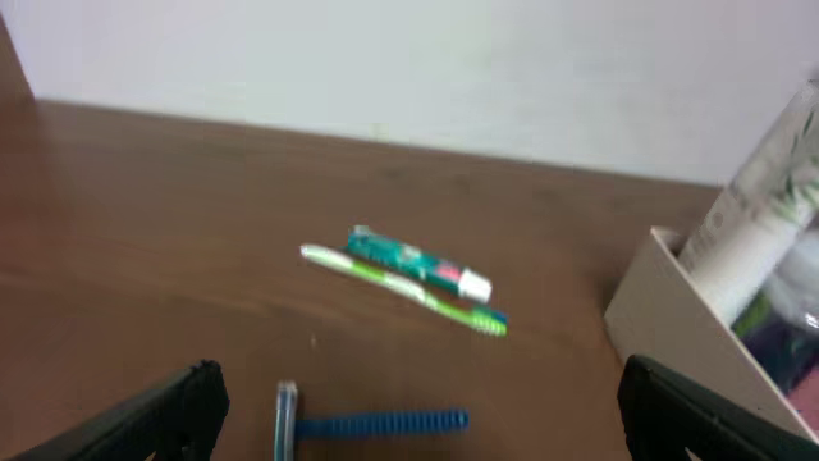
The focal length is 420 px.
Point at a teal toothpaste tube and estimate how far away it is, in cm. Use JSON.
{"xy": [379, 249], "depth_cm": 37.6}
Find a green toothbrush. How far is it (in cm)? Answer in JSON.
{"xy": [481, 319], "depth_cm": 32.7}
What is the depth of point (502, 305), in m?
0.352
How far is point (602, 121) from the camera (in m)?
0.575
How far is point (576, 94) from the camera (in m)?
0.557
